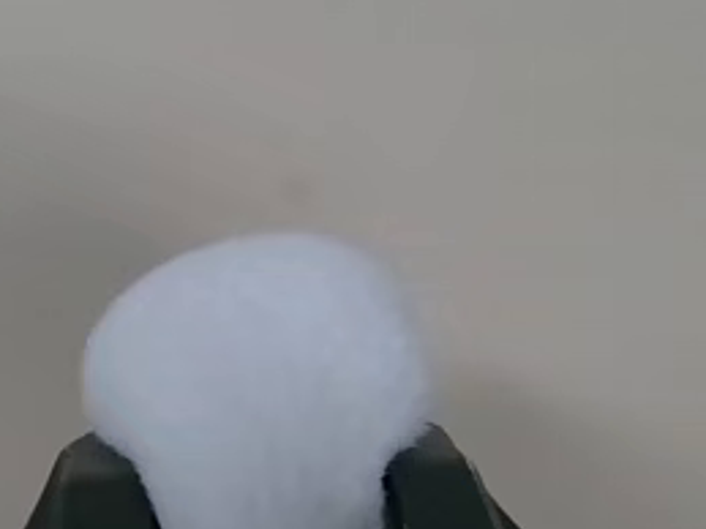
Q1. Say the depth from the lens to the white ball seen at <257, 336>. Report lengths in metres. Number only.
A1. 0.080

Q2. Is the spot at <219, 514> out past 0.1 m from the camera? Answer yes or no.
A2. No

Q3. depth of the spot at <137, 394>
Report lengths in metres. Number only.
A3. 0.078

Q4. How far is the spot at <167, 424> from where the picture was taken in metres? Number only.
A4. 0.075

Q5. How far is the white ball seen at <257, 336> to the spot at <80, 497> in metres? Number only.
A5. 0.018

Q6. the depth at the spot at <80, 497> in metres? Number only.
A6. 0.071

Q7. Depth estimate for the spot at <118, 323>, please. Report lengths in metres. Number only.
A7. 0.084

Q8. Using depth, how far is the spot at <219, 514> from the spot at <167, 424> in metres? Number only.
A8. 0.008

